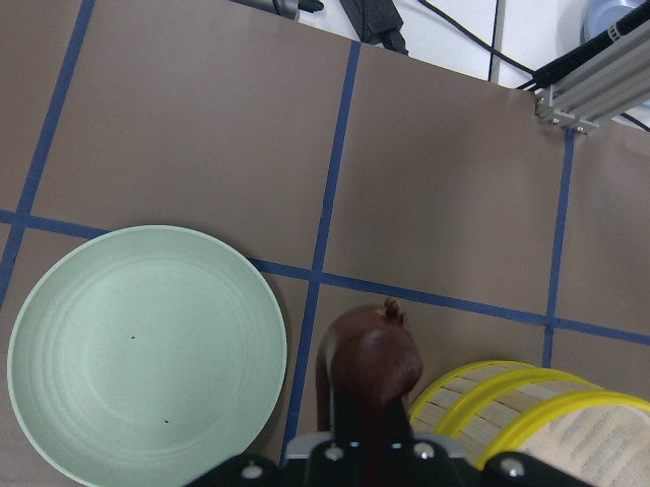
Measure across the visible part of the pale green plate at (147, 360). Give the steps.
Physical size: about 20.0 cm
Opposite edges: (8, 356), (285, 356)
Size in the image = 285 - 8 = 277 px
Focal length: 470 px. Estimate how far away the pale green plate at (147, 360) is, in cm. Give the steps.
Distance = focal length * physical size / size in the image = 470 * 20.0 / 277 = 33.9 cm
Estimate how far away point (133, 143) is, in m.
0.399
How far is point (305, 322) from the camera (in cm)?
41.2
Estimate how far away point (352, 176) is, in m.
0.443
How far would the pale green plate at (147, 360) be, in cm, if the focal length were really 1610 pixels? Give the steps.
Distance = focal length * physical size / size in the image = 1610 * 20.0 / 277 = 116.2 cm
